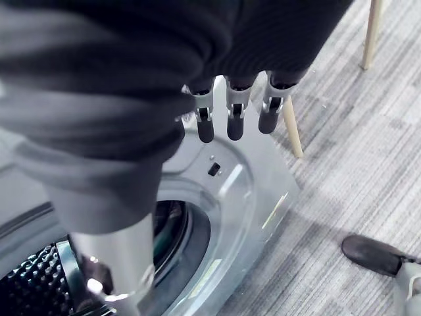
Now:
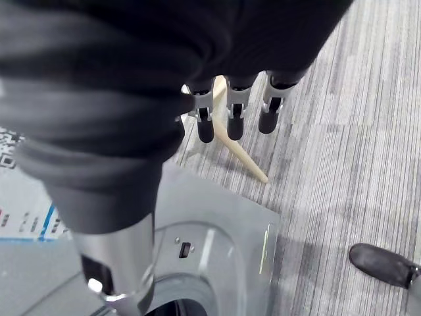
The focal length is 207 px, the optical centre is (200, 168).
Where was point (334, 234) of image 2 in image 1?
[347, 225]
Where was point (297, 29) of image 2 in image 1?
on the gripper
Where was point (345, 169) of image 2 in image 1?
[389, 169]
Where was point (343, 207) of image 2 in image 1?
[369, 204]
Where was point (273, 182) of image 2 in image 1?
[306, 159]
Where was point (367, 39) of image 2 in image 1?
out of view
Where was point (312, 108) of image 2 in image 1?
[384, 95]
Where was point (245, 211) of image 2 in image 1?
[273, 166]
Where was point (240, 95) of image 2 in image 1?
on the gripper
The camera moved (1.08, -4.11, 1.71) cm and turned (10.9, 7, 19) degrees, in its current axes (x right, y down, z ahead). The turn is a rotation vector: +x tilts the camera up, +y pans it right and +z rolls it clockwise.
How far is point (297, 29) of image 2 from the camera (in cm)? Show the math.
Same point in image 1: it moves with the camera, so can't triangulate
Depth by eye: about 6.6 cm
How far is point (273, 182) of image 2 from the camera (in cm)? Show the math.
Same point in image 1: (306, 159)
Lens distortion: small
Without the rotation = (306, 159) rotated by (-10.9, -7, -19) degrees = (274, 169)
Shift in y = 169 - 182 = -13 px
Pixels from centre = 169 - 168 = 1 px
Depth = (focal length * move down - pixels from centre * move ahead) / shift = (207 * (-4.11) - 1 * 1.71) / (-13) = (-850.77 - 1.71) / (-13) = -852.48 / (-13) = 65.6 cm
